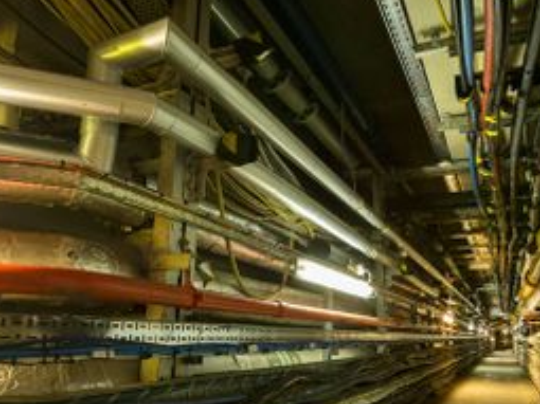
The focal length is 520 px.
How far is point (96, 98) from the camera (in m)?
1.77
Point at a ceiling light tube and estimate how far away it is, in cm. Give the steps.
Location: (333, 278)
Opposite edges: (297, 265), (371, 292)
Size in pixels = √((371 - 297)² + (292 - 265)²) = 79 px
Real size ≈ 50.0 cm
Depth = focal length × real size / size in pixels = 520 × 50.0 / 79 = 329.1 cm
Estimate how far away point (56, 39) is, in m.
2.55
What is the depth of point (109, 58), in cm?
198.4
